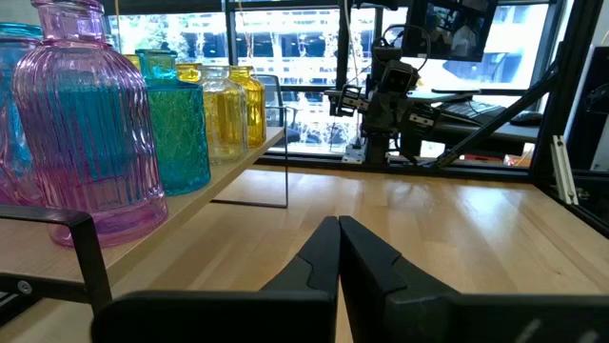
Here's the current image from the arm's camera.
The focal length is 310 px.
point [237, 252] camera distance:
428 mm
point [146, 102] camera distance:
220 mm
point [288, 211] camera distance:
552 mm
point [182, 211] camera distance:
237 mm
